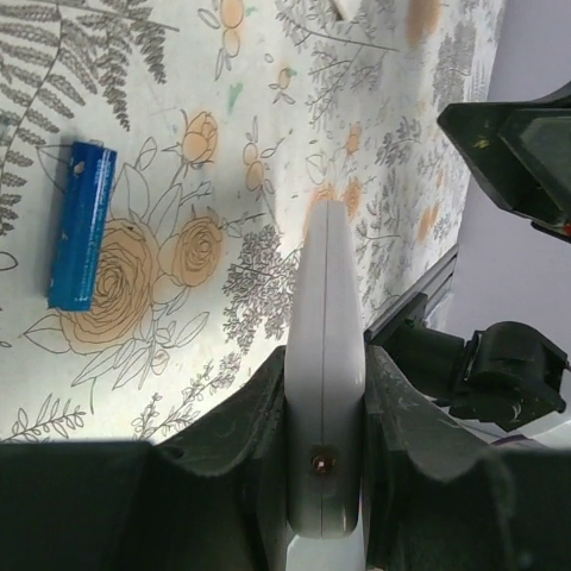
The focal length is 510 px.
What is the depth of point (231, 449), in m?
0.073
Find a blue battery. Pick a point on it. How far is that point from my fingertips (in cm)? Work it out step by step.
Where the fingertips would meet: at (331, 355), depth ≈ 14.9 cm
Blue battery: at (93, 159), depth ≈ 12.5 cm
Forward = object depth − fingertip depth = 12.5 − 14.9 = -2.4 cm
Right of the fingertips ≈ -5.8 cm
Down from the fingertips ≈ -5.1 cm
Total distance = √(forward² + right² + down²) = √((-2.4)² + (-5.8)² + (-5.1)²) = 8.1 cm
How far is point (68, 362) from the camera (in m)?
0.143
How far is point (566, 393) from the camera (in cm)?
43.4
